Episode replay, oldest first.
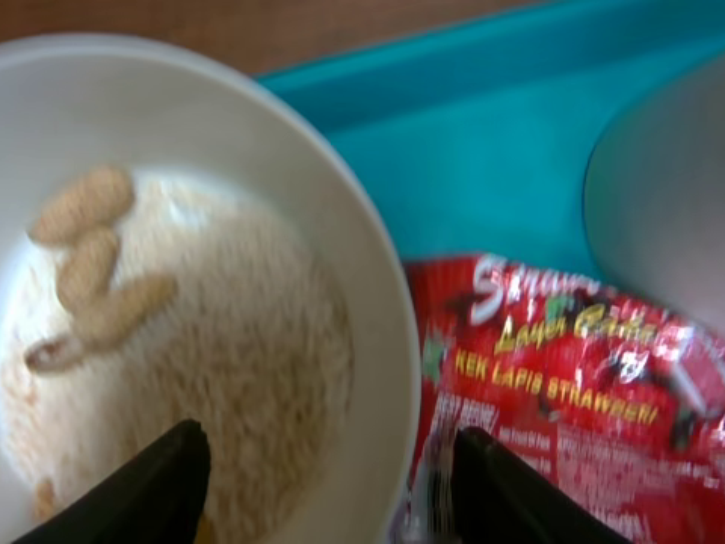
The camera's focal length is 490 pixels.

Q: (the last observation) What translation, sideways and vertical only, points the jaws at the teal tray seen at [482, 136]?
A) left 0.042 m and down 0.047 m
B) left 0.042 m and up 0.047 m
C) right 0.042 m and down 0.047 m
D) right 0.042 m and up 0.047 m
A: D
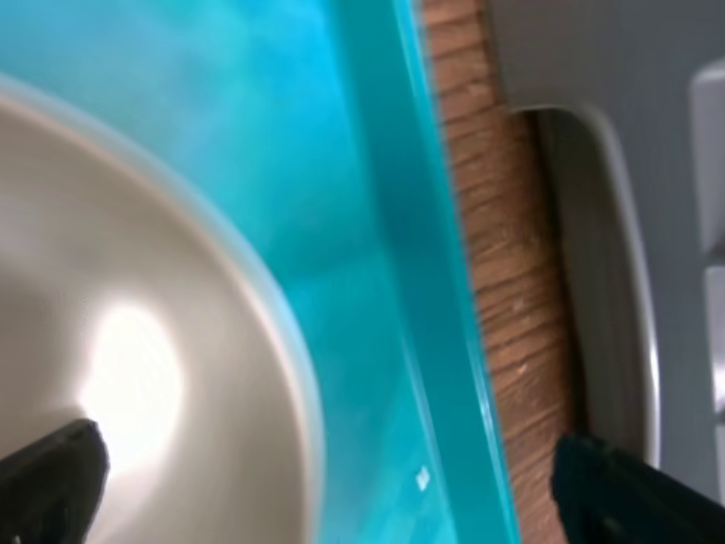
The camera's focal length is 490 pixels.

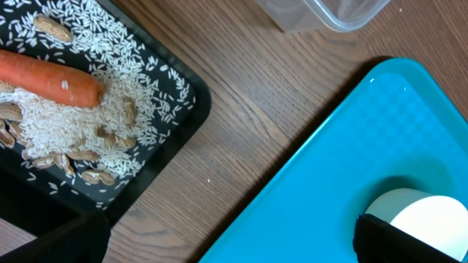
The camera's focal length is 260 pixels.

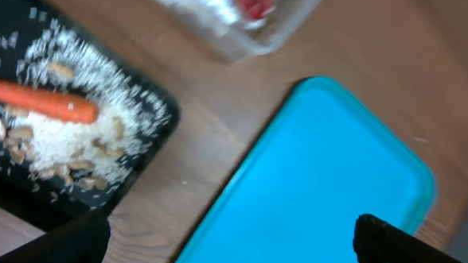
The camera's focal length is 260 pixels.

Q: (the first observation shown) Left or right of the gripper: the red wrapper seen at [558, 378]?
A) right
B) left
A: A
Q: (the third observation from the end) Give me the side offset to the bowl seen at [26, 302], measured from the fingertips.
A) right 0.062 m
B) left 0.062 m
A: B
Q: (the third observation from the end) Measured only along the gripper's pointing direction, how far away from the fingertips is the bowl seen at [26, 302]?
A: 0.017 m
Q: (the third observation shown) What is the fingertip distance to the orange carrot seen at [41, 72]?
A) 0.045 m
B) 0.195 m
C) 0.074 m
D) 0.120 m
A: B
